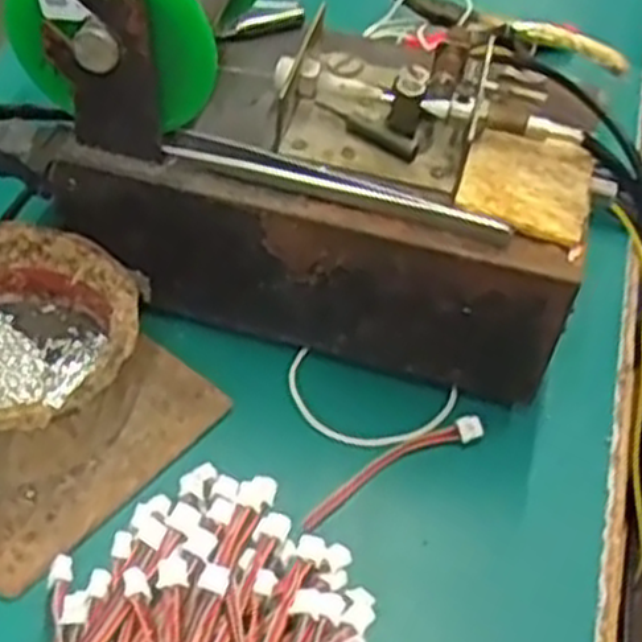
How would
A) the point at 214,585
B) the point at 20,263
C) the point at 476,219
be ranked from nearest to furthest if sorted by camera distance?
the point at 214,585, the point at 476,219, the point at 20,263

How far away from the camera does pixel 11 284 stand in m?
0.372

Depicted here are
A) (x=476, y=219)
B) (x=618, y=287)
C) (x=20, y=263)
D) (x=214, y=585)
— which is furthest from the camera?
(x=618, y=287)

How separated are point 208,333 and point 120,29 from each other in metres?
0.123

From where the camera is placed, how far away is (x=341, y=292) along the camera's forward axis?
355mm

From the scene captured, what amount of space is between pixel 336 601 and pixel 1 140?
0.199 meters

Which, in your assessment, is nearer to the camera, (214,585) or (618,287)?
(214,585)

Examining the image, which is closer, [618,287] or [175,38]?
[175,38]

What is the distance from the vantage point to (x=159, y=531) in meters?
0.303

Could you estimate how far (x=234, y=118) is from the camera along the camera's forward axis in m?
0.373

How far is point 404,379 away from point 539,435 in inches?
2.02

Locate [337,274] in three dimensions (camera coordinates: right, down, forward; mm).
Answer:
(6, -16, 349)

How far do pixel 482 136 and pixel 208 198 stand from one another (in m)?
0.100

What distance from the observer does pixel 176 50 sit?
0.314 meters

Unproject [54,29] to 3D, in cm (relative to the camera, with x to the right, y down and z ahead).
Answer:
(-8.2, -9.0, 31.1)

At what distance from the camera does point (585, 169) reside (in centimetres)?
35.6

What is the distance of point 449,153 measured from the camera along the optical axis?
36.2 cm

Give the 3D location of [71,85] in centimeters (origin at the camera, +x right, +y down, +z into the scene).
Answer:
(-8.1, -7.7, 32.8)

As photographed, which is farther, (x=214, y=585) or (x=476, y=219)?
(x=476, y=219)

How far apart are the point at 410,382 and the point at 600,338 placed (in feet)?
0.268

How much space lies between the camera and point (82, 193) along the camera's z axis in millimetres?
350

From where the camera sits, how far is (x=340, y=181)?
0.342 meters

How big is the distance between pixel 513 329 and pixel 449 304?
23mm
